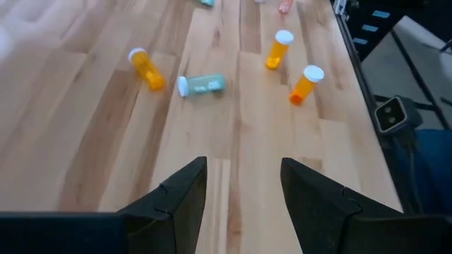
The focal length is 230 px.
The forward distance from the fingertips along the approach axis to the orange bottle at (147, 68) is 0.233 metres.
Along its own axes, the gripper should go toward the orange bottle at (147, 68) by 0.124 metres left and 0.026 metres up.
